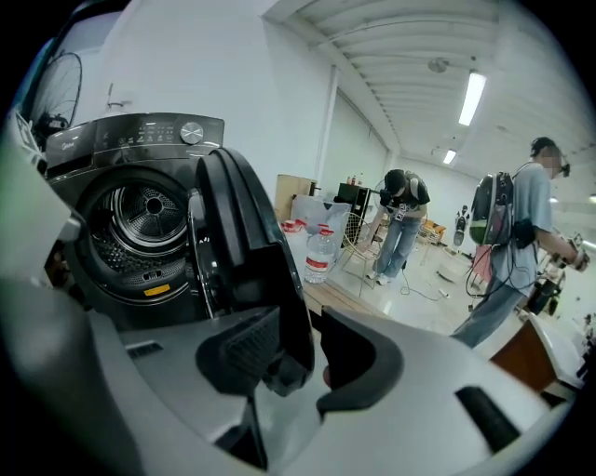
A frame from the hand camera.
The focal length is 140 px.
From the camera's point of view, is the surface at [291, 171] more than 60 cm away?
Yes
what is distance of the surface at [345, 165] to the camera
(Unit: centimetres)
The depth is 242.5 cm.
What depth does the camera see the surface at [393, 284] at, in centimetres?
About 160.4 cm.
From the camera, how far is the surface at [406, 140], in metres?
It's about 3.307 m away.
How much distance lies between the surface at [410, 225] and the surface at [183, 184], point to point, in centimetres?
I'd say 179.4 cm.
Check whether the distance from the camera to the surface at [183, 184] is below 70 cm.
Yes
